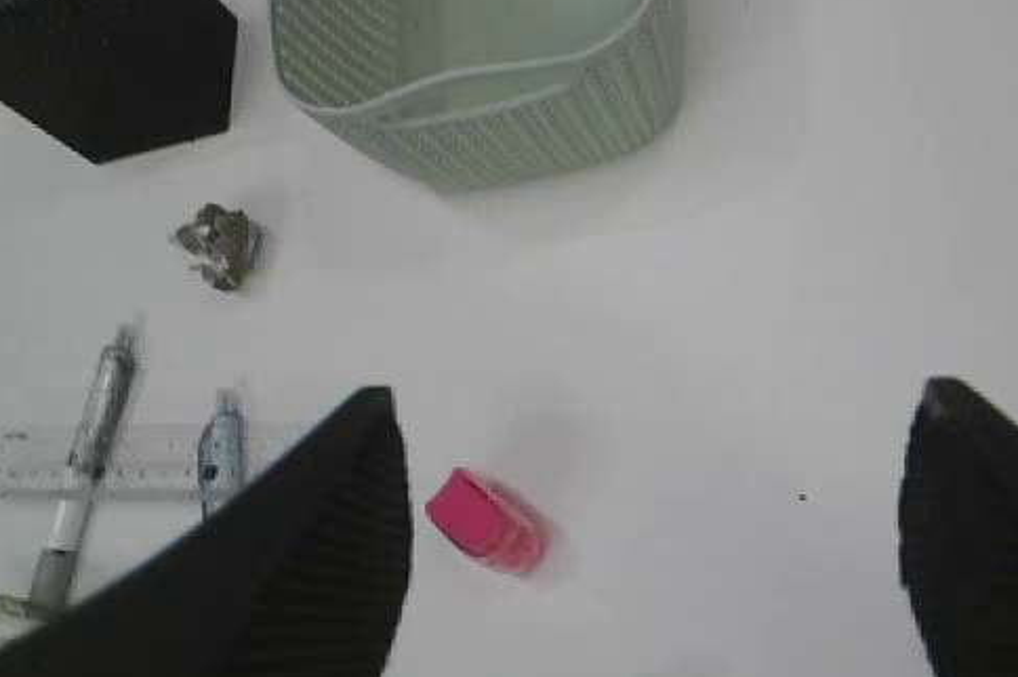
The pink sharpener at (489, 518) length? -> About 4.3 centimeters.
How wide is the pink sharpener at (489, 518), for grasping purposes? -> About 2.5 centimeters.
